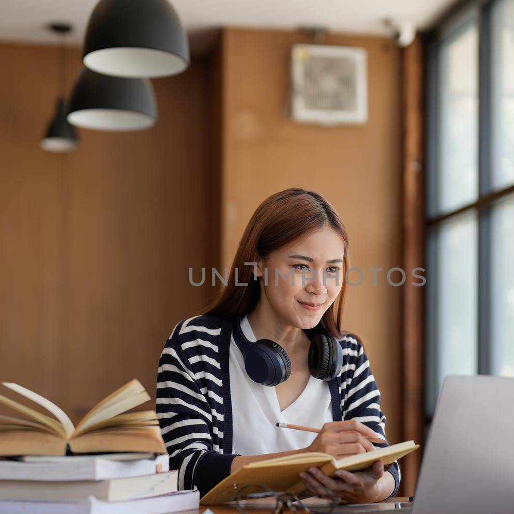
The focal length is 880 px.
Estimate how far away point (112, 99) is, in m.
3.182
